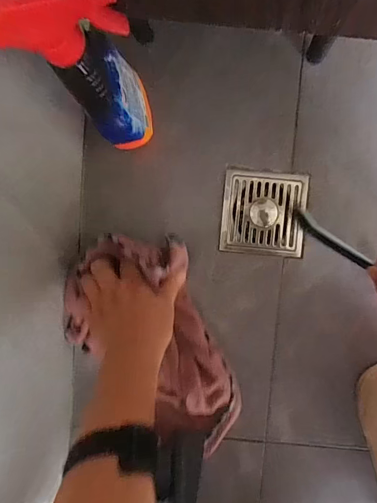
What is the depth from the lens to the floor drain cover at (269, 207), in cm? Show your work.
Edges: (222, 197), (307, 205)
Physical size across the line of sight ≈ 10.0 cm
Size in pixels = √((307 - 222)² + (205 - 197)²) = 85 px
Focal length ≈ 370 px
Distance = focal length · physical size / size in pixels = 370 · 10.0 / 85 = 43.5 cm
